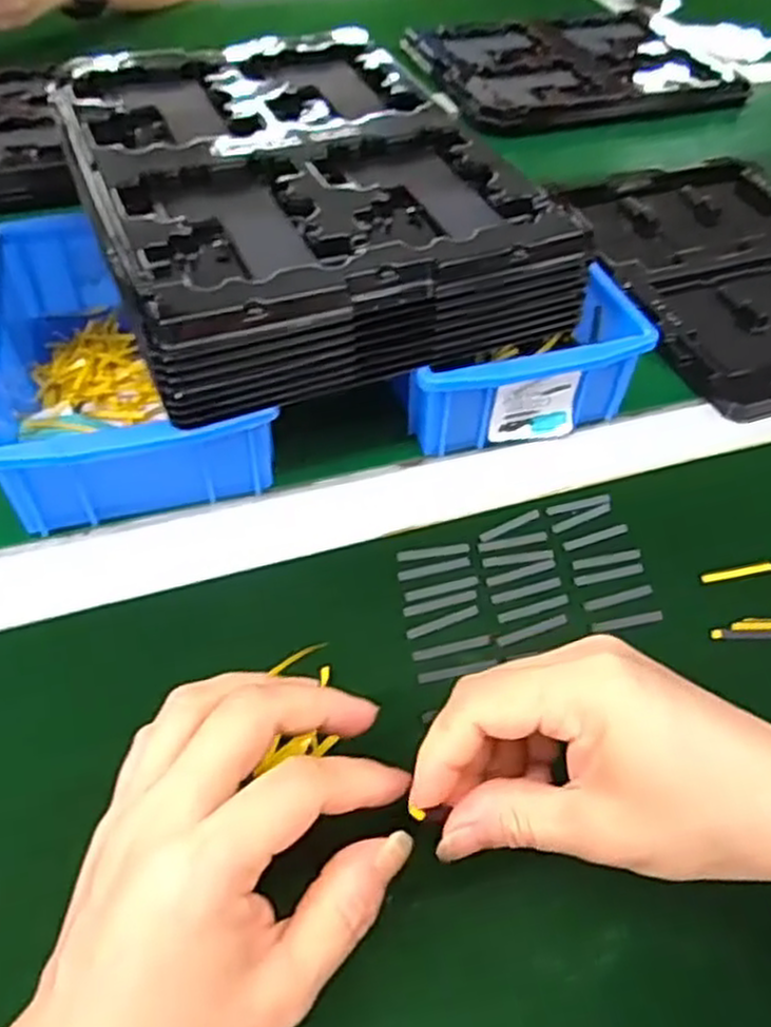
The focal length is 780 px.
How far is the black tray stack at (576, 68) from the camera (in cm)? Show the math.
Edge pixels: (401, 37), (750, 91)
Real span ≈ 35.8 cm
Span in pixels = sqrt((750 - 401)^2 + (91 - 37)^2) = 353 px
Distance from the camera = focal length * real span / span in pixels = 780 * 35.8 / 353 = 79.1 cm
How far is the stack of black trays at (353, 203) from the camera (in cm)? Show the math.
Edge pixels: (130, 325), (583, 222)
Real span ≈ 26.1 cm
Span in pixels = sqrt((583 - 130)^2 + (325 - 222)^2) = 465 px
Distance from the camera = focal length * real span / span in pixels = 780 * 26.1 / 465 = 43.8 cm
